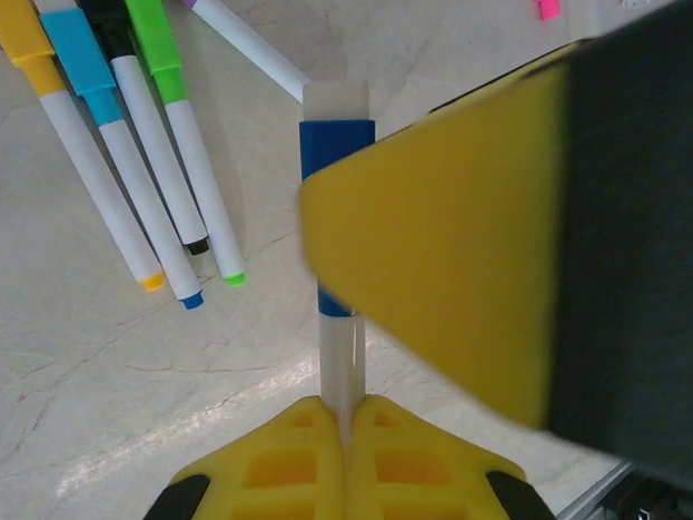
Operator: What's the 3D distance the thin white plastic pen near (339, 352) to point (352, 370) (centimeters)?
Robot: Roughly 0.4 cm
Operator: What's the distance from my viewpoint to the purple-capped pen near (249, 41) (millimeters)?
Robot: Roughly 165 mm
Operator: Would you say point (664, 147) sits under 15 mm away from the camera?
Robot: No
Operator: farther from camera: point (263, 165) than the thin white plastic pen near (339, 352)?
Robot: Yes
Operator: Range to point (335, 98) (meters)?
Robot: Roughly 0.073 m
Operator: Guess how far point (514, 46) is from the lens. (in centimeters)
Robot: Roughly 24.1 cm
